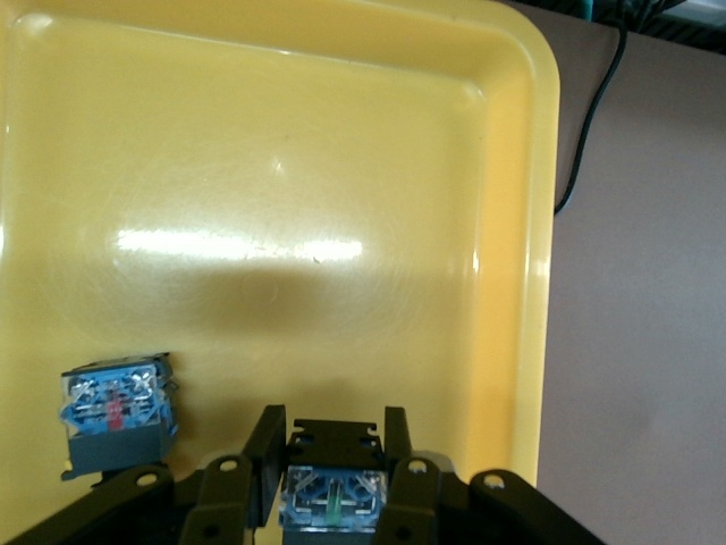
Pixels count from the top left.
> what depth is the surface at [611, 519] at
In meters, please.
0.249 m.
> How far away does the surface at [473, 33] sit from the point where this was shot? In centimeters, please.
19.8 cm.
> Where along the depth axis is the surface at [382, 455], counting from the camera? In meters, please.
0.141 m.
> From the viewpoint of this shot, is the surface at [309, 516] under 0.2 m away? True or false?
True.
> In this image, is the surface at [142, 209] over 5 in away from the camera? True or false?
True.
